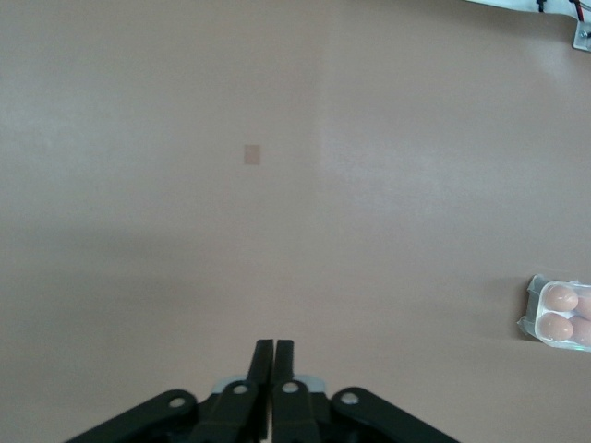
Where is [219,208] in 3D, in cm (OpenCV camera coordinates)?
(-11.9, -2.6, 54.1)

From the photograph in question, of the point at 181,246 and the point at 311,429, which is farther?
the point at 181,246

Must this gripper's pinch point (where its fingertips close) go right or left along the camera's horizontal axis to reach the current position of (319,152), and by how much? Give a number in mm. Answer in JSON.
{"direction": "right", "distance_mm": 43}

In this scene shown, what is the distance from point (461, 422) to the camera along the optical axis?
23.55 inches

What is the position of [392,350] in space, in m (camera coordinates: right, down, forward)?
(0.153, 0.203, 0.579)

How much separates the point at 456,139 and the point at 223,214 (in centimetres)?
38.1

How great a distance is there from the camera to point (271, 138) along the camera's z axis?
53.9 cm

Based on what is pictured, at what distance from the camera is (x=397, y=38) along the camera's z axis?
54.2cm

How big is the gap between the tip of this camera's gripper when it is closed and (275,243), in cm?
39.0

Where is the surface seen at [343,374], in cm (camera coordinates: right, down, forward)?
(7.4, 24.0, 57.6)

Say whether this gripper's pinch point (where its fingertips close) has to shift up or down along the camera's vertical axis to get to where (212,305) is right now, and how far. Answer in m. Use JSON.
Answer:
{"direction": "down", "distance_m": 0.062}

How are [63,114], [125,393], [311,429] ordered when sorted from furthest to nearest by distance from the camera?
[125,393] → [63,114] → [311,429]

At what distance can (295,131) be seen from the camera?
0.541 metres

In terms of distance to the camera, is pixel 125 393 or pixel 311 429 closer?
pixel 311 429

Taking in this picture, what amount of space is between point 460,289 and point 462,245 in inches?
2.86

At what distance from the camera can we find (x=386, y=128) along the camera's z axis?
0.551 meters

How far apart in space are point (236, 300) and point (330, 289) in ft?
0.480

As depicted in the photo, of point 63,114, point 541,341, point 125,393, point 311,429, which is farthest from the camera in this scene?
point 541,341

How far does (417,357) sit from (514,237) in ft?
0.828

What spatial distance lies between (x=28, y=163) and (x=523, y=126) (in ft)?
2.484

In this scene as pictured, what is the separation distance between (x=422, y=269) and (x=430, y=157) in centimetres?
17.9

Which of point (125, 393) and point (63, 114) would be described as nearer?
point (63, 114)

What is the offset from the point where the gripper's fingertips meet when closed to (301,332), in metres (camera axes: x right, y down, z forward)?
(0.015, 0.107, 0.401)

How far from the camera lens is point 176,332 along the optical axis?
21.67 inches

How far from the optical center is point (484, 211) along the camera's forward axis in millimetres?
573

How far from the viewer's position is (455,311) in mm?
583

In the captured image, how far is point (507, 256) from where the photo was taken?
582mm
